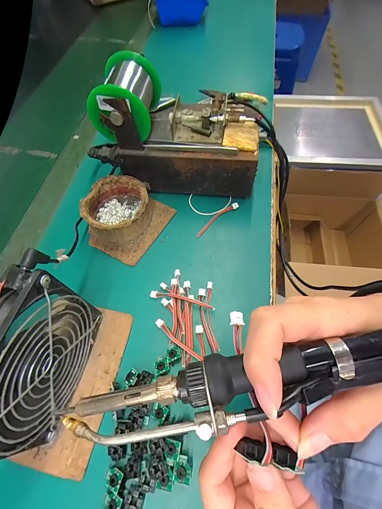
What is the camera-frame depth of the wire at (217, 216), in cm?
33.3
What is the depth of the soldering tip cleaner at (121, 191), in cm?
32.5
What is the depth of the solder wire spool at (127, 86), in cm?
29.6
